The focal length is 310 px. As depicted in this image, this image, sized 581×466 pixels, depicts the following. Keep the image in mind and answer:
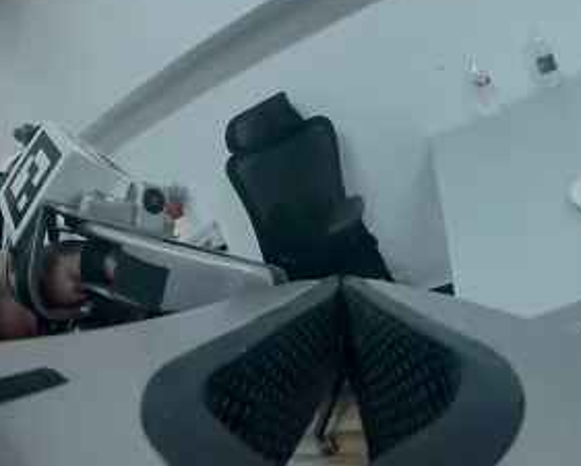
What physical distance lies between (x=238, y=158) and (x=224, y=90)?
31.3 centimetres

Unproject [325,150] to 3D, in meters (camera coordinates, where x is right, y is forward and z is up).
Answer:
(0.129, 1.149, 0.308)

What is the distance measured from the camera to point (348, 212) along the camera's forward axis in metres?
0.883

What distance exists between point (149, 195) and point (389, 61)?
108.1cm

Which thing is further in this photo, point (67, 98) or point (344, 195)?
point (67, 98)

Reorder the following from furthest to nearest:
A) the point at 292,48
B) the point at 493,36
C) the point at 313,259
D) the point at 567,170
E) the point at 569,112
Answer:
the point at 313,259 > the point at 292,48 > the point at 493,36 > the point at 569,112 > the point at 567,170

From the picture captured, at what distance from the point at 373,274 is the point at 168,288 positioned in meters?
1.115

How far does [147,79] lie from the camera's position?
4.108 ft

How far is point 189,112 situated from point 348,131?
2.509 feet

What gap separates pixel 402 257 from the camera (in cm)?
135.5

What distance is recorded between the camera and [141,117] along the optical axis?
1.506m

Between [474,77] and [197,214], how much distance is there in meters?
1.421

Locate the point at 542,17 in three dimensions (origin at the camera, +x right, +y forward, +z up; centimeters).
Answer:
(90.2, 70.6, 71.8)

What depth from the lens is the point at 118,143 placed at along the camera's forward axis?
1.646m

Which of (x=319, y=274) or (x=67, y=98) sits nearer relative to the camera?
(x=319, y=274)

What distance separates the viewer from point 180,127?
1.444m

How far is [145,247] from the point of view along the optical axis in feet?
0.488

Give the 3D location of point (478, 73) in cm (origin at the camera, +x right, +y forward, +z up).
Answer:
(65.1, 85.4, 52.3)

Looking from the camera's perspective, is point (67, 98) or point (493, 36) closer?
point (493, 36)

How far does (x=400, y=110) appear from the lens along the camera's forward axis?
1064 mm

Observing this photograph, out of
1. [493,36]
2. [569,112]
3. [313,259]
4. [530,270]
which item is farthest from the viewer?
[313,259]

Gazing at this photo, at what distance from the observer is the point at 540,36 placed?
74.1 cm

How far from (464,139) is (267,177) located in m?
0.779
